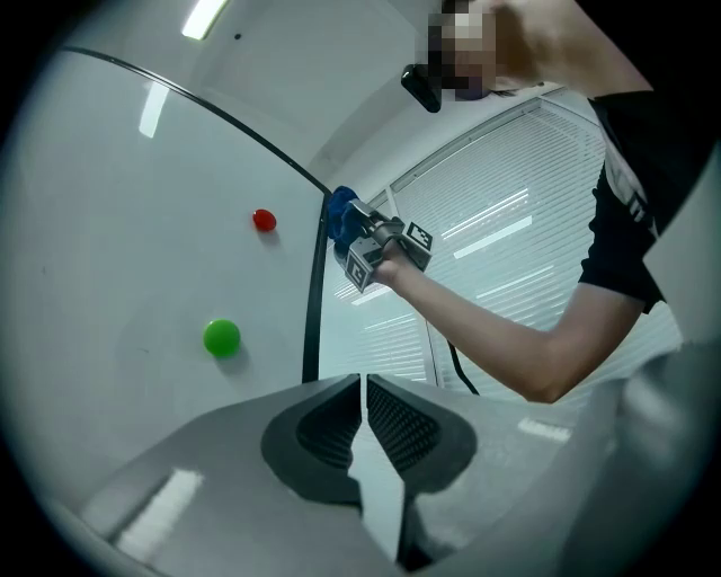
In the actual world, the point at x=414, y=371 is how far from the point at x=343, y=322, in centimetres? 41.3cm or so.
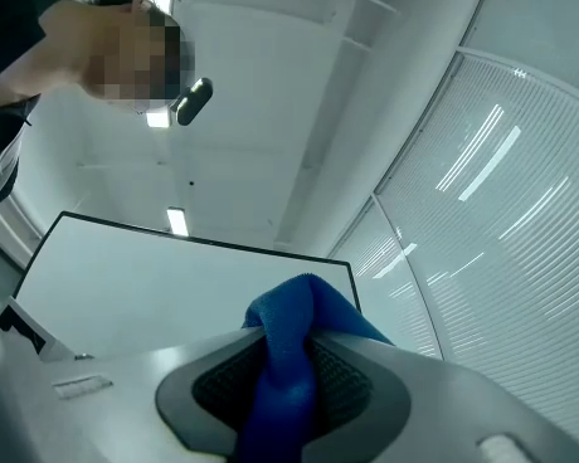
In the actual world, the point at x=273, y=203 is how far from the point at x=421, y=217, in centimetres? 185.1cm or so.
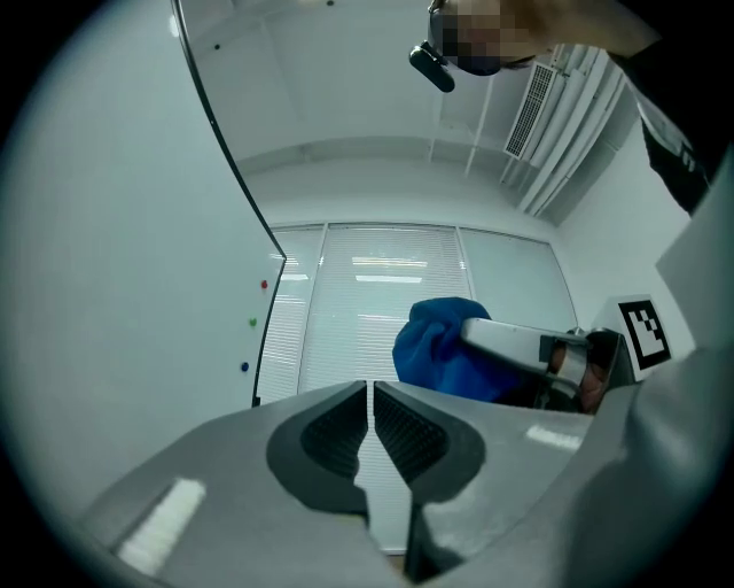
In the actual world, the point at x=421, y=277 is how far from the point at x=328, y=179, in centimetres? 130.2cm or so.
